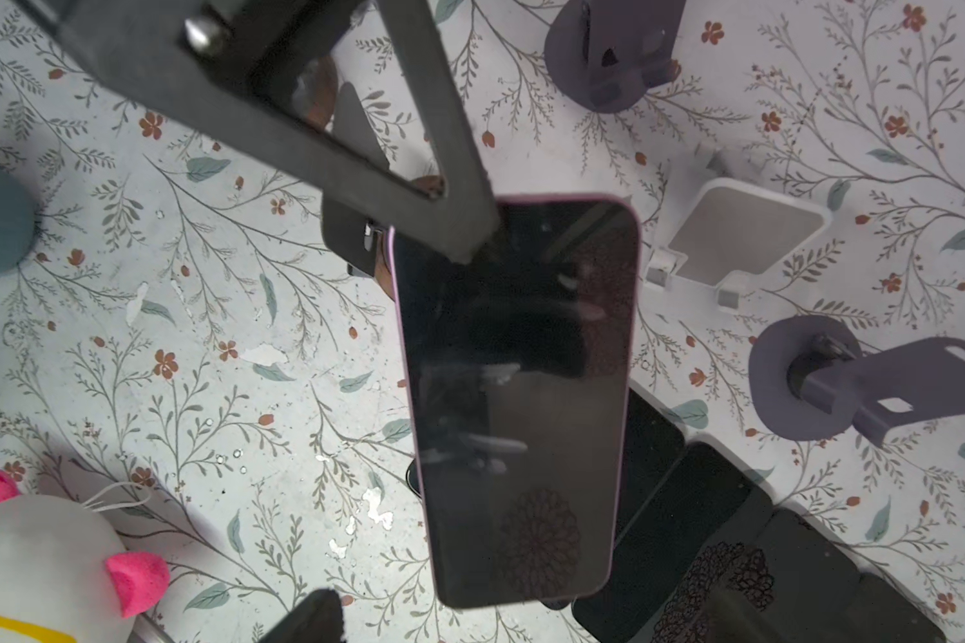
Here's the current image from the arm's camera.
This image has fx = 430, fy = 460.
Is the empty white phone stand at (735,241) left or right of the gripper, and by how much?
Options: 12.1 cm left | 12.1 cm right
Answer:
12.1 cm right
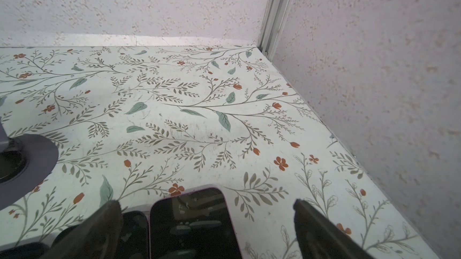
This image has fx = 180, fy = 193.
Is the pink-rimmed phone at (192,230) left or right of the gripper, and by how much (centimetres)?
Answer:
1.2 cm left
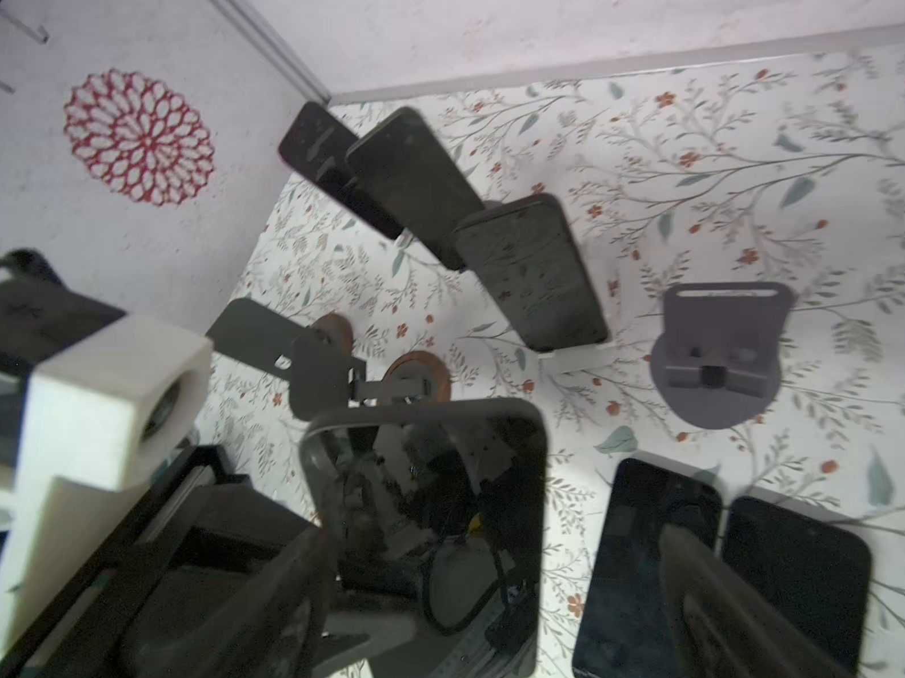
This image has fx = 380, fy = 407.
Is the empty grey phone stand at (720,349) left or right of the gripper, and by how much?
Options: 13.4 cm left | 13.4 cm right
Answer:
13.4 cm right
